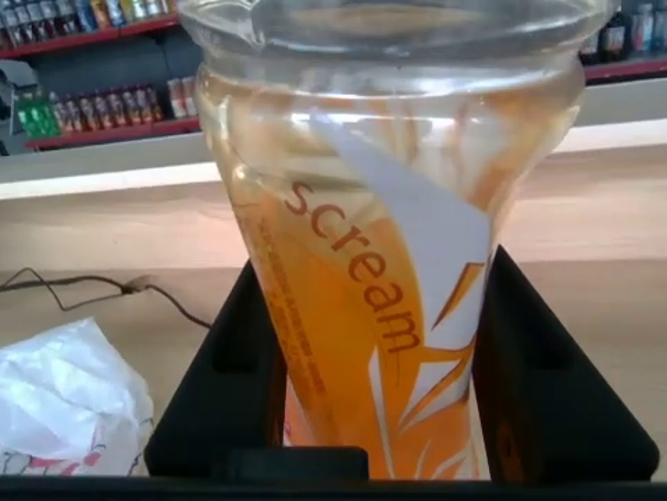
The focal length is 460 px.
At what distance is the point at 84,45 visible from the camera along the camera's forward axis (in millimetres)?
2046

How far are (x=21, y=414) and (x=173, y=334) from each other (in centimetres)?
14.6

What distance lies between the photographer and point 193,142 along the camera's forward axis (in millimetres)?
527

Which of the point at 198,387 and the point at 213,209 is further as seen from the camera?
the point at 213,209

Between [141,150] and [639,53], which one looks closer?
[141,150]

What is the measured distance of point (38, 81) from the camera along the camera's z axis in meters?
2.189

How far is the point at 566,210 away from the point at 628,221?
59 mm

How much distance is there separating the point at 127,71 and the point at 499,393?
7.782 ft

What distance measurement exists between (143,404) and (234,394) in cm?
34.0

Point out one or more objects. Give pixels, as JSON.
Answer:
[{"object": "bottle", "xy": [384, 265]}]

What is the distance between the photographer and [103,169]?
48.9cm

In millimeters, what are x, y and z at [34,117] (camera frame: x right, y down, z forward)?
(-1247, -553, 1893)

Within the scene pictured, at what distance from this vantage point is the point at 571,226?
17.57 inches

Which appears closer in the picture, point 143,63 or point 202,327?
point 202,327

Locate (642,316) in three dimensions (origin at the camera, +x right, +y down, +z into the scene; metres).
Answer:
(0.265, 0.057, 0.381)

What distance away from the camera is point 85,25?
1.846 meters

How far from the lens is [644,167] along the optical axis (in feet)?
1.315

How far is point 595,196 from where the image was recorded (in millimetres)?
425
